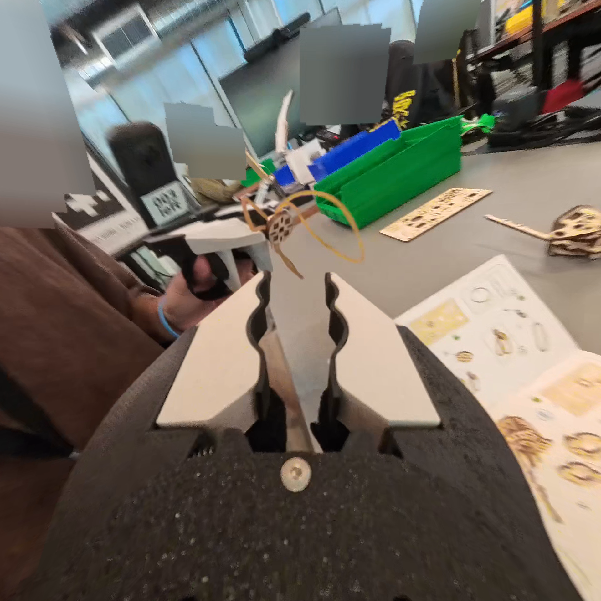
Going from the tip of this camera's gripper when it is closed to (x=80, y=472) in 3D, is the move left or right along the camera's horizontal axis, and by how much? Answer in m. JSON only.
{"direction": "left", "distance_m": 0.046}

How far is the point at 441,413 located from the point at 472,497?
0.71 inches

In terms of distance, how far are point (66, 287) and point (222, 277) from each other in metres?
0.18

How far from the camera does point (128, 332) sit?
282 millimetres

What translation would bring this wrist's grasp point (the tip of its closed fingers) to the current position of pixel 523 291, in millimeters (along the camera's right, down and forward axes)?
(180, 8, 50)

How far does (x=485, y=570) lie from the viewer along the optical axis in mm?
39

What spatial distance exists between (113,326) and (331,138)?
4.375 feet

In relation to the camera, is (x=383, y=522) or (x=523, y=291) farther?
(x=523, y=291)

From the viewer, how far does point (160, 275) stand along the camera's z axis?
3.56 meters

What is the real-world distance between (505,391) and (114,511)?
0.781 feet

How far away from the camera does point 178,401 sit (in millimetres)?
68

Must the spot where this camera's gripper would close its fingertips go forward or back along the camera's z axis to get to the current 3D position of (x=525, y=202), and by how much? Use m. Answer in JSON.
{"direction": "forward", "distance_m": 0.202}

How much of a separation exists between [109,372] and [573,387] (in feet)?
1.24

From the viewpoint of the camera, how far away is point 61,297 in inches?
9.52

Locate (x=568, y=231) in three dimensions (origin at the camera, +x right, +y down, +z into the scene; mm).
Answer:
(242, -62, 227)

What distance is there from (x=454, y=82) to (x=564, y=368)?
167.8 cm

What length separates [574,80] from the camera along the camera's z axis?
5.962 ft

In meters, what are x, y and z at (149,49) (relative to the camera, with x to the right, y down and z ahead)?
(-1.975, -3.270, 3.291)

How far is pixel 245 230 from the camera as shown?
0.16m

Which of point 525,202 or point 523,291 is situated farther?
point 525,202

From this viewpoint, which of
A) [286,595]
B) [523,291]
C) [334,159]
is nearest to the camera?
[286,595]

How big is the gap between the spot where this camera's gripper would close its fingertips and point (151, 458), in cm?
11.3

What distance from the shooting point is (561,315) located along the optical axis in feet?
0.70

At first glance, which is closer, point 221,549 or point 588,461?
point 221,549

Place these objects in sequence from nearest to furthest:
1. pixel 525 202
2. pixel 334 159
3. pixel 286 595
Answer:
pixel 286 595 < pixel 525 202 < pixel 334 159

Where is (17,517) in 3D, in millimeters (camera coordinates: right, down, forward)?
(-176, 135, 157)

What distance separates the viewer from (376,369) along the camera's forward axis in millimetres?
76
